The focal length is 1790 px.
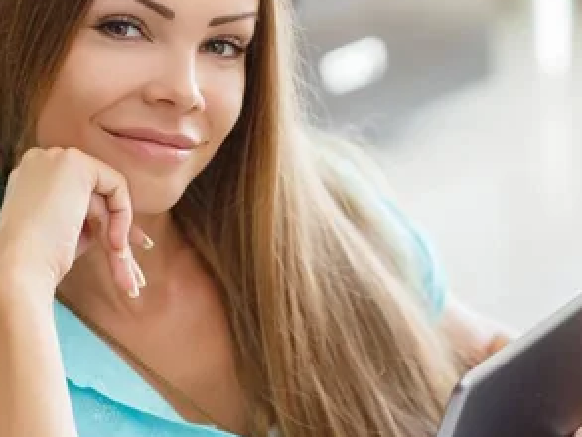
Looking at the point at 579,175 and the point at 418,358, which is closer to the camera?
the point at 418,358

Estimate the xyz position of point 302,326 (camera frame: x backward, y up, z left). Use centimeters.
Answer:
(-150, -9, -1)

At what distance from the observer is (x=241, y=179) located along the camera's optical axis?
4.96 feet

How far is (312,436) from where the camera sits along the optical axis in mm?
1441

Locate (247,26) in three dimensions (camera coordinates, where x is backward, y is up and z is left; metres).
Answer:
(-1.38, 0.15, 0.03)

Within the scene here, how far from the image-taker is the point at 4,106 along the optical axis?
1.38 metres

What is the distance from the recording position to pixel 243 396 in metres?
1.49

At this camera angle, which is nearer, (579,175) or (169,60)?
(169,60)

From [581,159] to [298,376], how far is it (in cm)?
239

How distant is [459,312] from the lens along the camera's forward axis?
5.58 feet

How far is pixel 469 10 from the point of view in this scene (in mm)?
4465

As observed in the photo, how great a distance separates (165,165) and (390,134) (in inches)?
103

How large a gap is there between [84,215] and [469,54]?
3080mm

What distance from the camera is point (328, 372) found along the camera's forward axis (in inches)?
58.4

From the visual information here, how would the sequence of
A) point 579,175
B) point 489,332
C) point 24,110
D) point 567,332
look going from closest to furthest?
point 567,332
point 24,110
point 489,332
point 579,175

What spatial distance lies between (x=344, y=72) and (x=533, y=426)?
9.70 ft

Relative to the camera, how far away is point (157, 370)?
1467 mm

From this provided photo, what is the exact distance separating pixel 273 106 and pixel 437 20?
9.85ft

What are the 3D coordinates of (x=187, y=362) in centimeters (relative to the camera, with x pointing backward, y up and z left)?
(-148, -12, 9)

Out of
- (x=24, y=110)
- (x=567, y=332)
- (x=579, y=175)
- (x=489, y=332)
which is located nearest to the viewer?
(x=567, y=332)

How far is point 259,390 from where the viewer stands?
4.88ft

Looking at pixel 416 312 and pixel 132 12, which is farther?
pixel 416 312

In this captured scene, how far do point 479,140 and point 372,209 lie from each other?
2.30m
